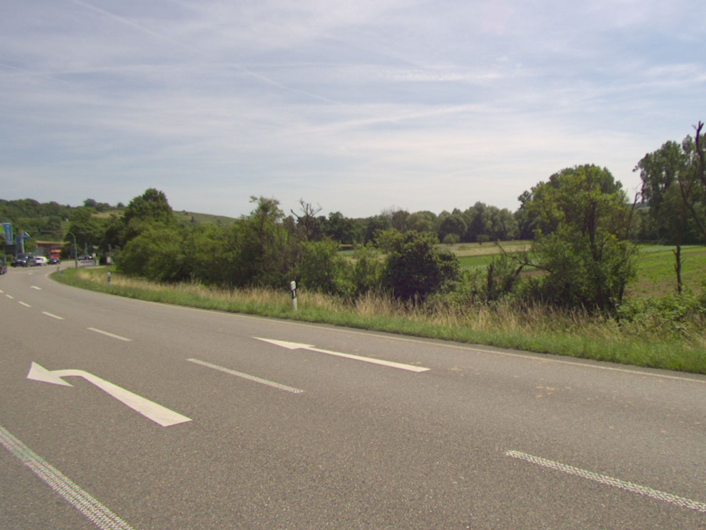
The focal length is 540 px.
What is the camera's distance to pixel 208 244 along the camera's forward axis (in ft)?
117

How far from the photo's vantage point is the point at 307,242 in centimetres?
2898

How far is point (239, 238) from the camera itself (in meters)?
34.4

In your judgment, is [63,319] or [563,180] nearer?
[563,180]

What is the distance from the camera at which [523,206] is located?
18.1 metres

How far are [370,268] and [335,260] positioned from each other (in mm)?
1532

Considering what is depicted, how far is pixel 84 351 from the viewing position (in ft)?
31.7

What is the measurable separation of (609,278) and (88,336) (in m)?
13.4

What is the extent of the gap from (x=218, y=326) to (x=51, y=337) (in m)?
3.37

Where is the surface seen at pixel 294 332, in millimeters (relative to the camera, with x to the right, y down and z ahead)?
(-1229, 1423, 11778)

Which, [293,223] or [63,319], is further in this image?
[293,223]

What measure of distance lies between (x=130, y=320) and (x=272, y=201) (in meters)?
19.6

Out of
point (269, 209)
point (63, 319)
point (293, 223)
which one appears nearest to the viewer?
point (63, 319)

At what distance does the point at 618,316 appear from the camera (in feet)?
49.2

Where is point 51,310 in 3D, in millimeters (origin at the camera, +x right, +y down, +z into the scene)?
(-10286, 1503, 19505)

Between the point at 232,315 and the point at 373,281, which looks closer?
the point at 232,315

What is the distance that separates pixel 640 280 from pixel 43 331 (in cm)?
1667

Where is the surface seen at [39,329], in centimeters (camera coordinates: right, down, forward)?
(-742, 147, 1356)

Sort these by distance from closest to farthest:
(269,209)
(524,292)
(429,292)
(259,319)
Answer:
(259,319)
(524,292)
(429,292)
(269,209)

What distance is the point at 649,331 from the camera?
11387 mm

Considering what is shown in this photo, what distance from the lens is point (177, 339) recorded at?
36.5 ft

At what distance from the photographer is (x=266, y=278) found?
1198 inches

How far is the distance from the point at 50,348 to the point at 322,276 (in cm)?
1485
